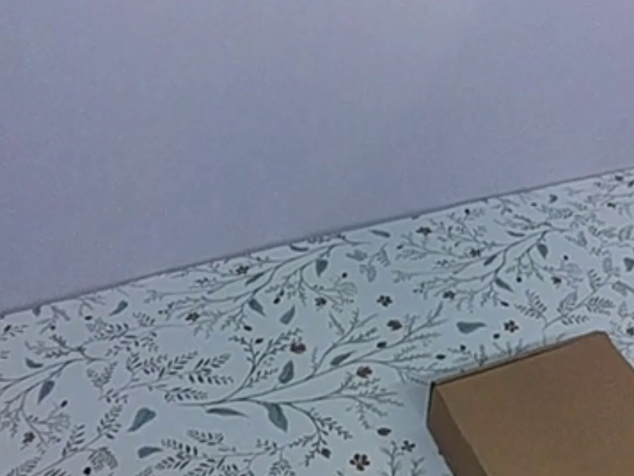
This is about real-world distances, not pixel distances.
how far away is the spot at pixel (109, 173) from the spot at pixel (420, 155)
14.9in
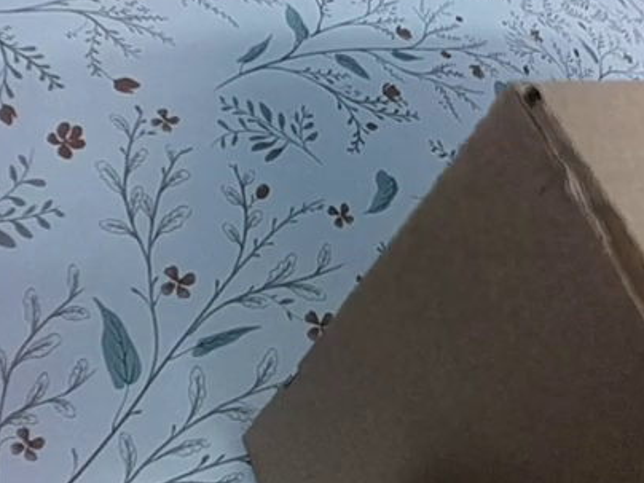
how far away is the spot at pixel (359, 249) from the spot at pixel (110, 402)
5.1in
